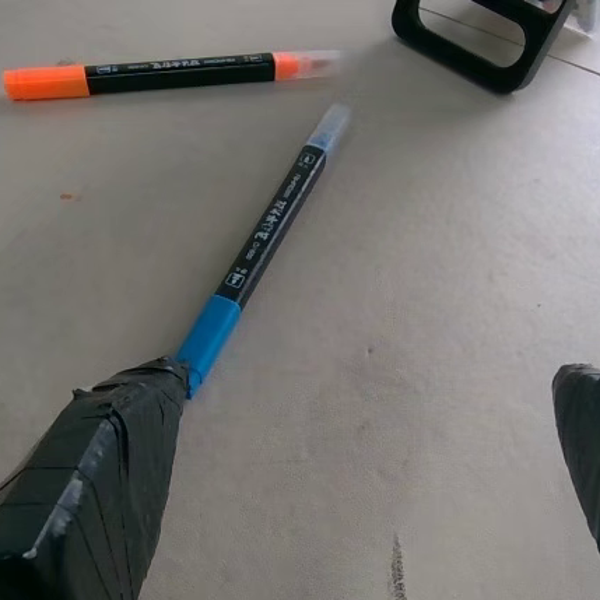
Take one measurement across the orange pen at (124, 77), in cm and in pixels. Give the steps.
Real size ≈ 14.9 cm
Endpoints: (5, 85), (337, 64)
Apparent size = √((337 − 5)² + (85 − 64)²) = 333 px
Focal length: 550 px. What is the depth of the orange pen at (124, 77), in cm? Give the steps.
Depth = focal length × real size ÷ apparent size = 550 × 14.9 ÷ 333 = 24.6 cm
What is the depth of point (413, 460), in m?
0.159
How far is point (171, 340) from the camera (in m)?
0.174
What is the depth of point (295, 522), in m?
0.146
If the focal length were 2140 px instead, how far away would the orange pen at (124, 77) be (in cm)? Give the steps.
Depth = focal length × real size ÷ apparent size = 2140 × 14.9 ÷ 333 = 95.8 cm
